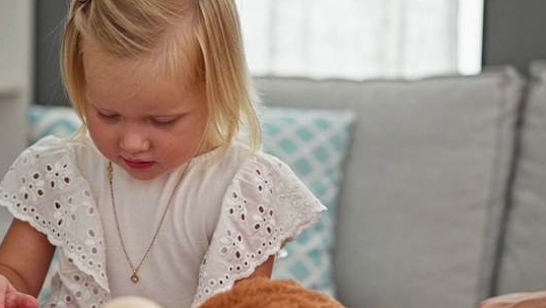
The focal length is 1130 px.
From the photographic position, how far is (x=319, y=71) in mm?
2861

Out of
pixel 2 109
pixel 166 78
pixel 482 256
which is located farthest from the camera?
pixel 2 109

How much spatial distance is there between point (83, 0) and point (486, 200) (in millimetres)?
1150

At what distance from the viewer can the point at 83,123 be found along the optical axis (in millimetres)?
1399

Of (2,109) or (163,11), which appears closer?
(163,11)

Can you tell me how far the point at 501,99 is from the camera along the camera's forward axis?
89.6 inches

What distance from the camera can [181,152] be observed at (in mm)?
1295

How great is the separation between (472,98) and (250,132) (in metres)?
0.96

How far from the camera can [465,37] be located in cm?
275

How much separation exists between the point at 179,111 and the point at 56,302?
1.03 feet

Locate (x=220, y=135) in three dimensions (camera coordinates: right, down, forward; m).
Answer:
(-0.06, -0.02, 1.37)

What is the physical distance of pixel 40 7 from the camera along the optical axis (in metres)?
3.24

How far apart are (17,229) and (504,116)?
3.87 feet

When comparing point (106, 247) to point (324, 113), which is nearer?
point (106, 247)

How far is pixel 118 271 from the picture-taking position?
1.39 m

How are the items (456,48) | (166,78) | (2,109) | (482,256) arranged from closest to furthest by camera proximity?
(166,78) < (482,256) < (456,48) < (2,109)

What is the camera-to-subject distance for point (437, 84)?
7.66ft

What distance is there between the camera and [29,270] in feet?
4.61

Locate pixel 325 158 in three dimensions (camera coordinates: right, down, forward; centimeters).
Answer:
(10, 1, 226)

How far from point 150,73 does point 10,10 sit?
6.74 feet

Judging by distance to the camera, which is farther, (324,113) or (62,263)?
(324,113)

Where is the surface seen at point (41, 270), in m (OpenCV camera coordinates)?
(-0.30, 0.15, 1.43)

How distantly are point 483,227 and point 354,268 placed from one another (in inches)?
10.5
